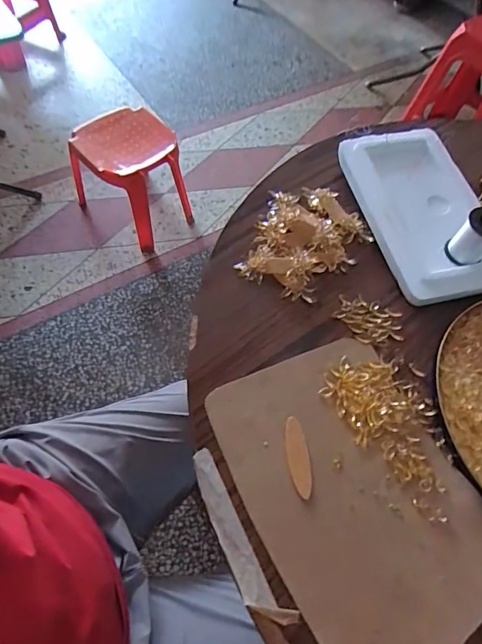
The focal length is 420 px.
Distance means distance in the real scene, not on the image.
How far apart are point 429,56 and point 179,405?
2226 mm

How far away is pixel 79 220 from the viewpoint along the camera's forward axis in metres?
1.522

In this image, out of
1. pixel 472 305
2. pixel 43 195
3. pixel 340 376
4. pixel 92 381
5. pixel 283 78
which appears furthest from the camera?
pixel 283 78

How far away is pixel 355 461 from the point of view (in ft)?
1.281

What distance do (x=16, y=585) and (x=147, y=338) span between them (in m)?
1.005

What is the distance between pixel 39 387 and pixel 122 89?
1.532 m

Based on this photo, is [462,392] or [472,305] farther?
[472,305]

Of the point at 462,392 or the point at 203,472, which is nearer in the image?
the point at 203,472

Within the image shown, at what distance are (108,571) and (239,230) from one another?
1.300 ft

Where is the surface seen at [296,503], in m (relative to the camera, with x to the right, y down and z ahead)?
(0.048, 0.158, 0.369)

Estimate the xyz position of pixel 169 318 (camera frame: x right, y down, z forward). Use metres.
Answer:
(-0.225, -0.010, 1.334)

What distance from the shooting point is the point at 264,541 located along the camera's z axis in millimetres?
352

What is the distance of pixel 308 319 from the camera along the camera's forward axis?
467mm

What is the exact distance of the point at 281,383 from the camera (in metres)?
0.422

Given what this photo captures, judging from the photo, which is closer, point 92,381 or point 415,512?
point 415,512

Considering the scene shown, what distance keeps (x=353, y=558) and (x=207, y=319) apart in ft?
0.855

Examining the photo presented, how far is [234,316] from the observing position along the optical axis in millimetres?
462

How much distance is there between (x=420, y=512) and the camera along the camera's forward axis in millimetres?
370

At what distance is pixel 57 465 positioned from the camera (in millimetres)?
486

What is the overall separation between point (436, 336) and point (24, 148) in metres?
1.774

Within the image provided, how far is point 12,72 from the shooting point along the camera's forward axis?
2038mm

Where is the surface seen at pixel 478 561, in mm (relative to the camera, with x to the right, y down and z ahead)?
(199, 200, 354)

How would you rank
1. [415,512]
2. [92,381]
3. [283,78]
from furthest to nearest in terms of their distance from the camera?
[283,78] > [92,381] > [415,512]
